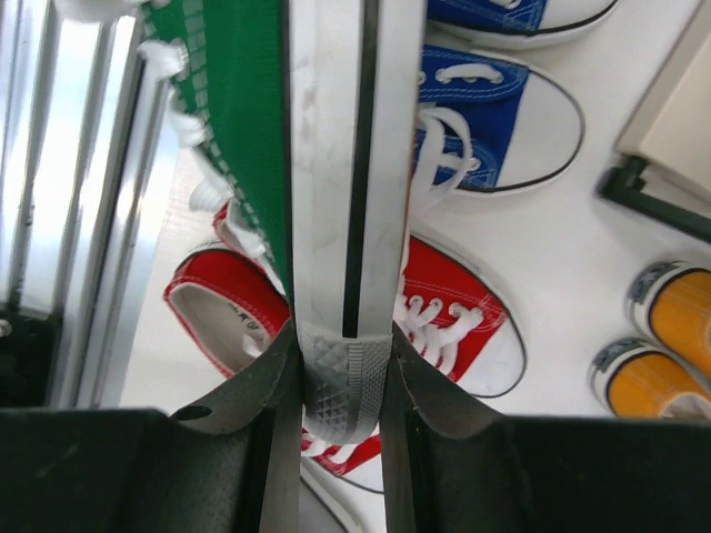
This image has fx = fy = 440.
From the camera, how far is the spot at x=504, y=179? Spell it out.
Twenty-eight centimetres.

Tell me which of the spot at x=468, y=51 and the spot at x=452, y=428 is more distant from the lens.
The spot at x=468, y=51.

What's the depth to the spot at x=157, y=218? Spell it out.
Thirty centimetres.

